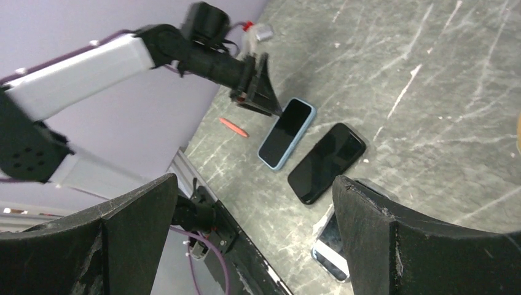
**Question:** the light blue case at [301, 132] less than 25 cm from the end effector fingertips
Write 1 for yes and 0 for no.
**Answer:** 0

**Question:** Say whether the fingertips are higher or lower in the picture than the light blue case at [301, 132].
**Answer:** lower

